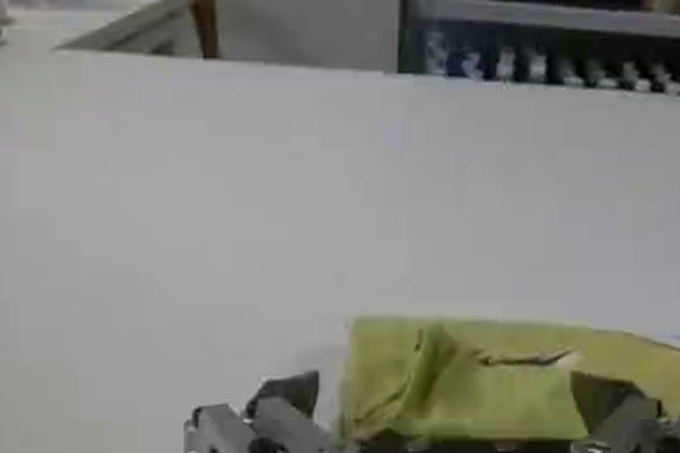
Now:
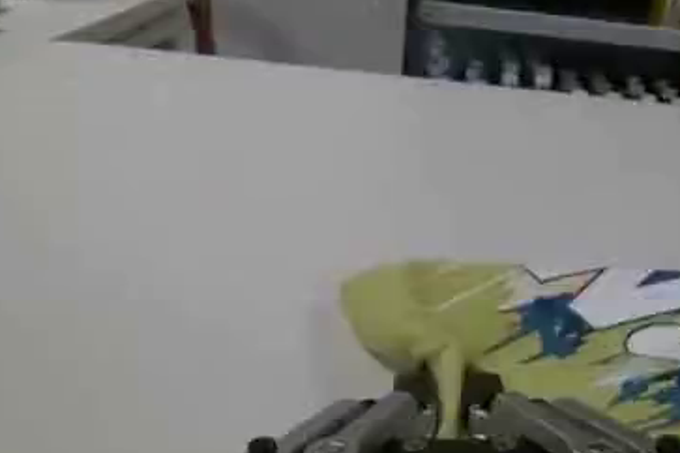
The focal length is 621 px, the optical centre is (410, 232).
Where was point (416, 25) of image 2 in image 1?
[412, 19]
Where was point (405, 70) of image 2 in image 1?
[401, 63]
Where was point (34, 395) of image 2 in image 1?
[35, 366]
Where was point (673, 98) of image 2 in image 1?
[667, 82]
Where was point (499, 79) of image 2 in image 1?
[495, 70]
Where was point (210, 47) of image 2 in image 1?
[214, 50]
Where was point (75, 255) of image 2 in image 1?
[73, 247]
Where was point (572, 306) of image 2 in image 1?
moved
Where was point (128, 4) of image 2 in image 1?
[129, 10]
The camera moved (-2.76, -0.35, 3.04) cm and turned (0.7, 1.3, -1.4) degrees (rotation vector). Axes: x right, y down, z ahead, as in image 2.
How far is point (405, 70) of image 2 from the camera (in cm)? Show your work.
In image 1: (401, 63)
Lens distortion: small
Corrected for the turn = (401, 63) rotated by (-0.7, -1.3, 1.4) degrees = (391, 71)
Shift in x = 391 - 405 = -14 px
Pixels from centre = 391 - 410 = -19 px
Depth = (focal length × move right - pixels from centre × move ahead) / shift = (621 × (-2.76) - (-19) × 3.04) / (-14) = (-1713.96 - (-57.76)) / (-14) = -1656.2 / (-14) = 118.3 cm
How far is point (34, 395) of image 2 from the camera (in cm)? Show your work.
In image 1: (35, 366)
Lens distortion: small
Corrected for the turn = (35, 366) rotated by (-0.7, -1.3, 1.4) degrees = (11, 366)
Shift in y = 366 - 395 = -29 px
Pixels from centre = 366 - 232 = 134 px
Depth = (focal length × move down - pixels from centre × move ahead) / shift = (621 × (-0.35) - 134 × 3.04) / (-29) = (-217.35 - 407.36) / (-29) = -624.71 / (-29) = 21.5 cm
